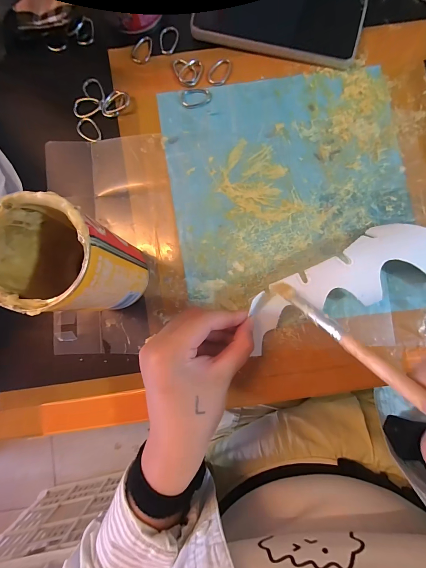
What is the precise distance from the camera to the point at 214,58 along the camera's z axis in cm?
27.9

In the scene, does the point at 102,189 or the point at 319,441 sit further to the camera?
the point at 319,441

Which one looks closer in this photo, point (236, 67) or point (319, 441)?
point (236, 67)

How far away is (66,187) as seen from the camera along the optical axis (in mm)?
263

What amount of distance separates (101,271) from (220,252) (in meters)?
0.126

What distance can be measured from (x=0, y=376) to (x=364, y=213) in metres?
0.442

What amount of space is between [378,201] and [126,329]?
266 mm

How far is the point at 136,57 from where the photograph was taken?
0.282 meters

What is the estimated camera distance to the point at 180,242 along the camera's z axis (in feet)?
0.864

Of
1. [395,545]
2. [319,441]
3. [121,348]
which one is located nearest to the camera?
[395,545]

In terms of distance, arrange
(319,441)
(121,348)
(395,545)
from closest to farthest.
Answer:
(395,545), (121,348), (319,441)

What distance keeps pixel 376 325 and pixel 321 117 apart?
205mm

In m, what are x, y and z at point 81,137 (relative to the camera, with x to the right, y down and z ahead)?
(-0.130, -0.145, 0.276)

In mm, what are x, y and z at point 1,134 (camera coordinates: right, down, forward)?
(-202, -143, 267)

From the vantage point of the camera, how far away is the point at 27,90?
11.20 inches

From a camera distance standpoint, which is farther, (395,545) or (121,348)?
(121,348)

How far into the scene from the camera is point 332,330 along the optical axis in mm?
190

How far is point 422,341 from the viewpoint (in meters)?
0.253

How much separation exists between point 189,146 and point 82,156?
104 millimetres

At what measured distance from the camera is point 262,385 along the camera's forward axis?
0.840 ft

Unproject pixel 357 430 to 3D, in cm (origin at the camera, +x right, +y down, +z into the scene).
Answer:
(16.7, 16.9, 32.4)

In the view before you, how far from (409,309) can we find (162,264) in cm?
23.3

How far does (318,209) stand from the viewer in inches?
10.39
